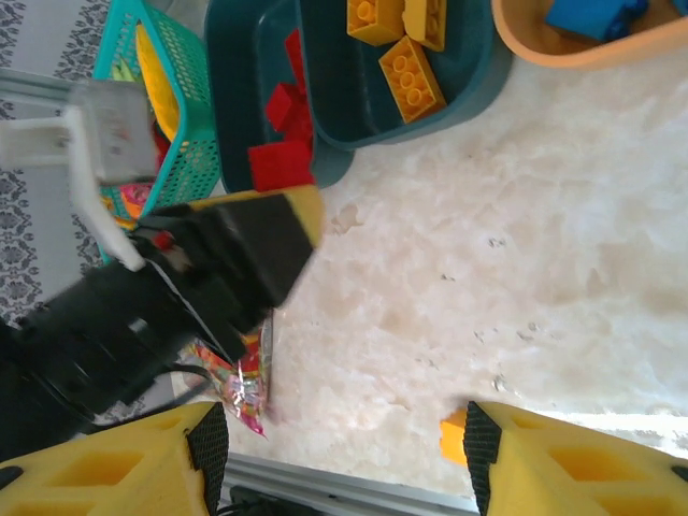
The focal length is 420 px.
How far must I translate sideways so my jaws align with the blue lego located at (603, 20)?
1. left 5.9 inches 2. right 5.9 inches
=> 2
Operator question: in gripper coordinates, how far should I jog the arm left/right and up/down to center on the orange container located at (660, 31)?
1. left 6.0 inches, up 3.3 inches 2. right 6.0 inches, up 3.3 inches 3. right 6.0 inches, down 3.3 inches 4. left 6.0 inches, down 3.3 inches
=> 2
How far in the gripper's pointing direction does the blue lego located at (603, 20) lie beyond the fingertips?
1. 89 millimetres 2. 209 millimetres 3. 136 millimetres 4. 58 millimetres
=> 2
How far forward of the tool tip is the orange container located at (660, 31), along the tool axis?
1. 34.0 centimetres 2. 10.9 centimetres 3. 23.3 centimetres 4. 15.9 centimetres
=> 4
